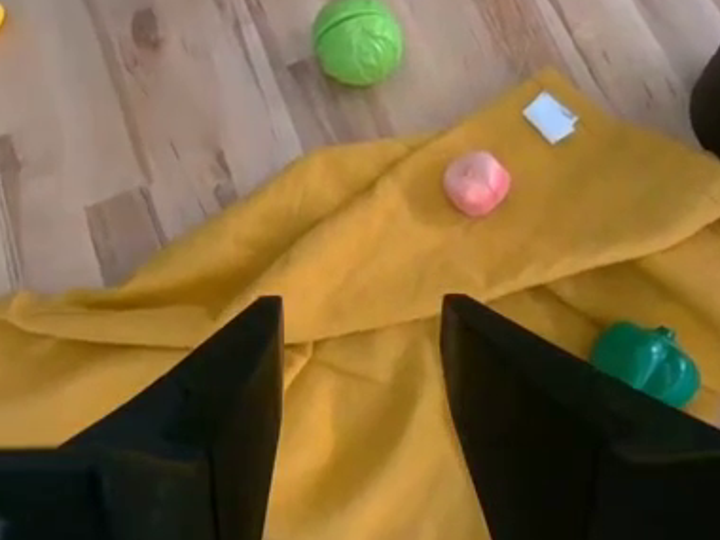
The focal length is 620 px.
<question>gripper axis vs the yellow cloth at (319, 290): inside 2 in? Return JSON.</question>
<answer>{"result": false}</answer>
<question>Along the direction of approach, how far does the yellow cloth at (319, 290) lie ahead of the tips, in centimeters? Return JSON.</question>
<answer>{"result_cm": 18.5}</answer>
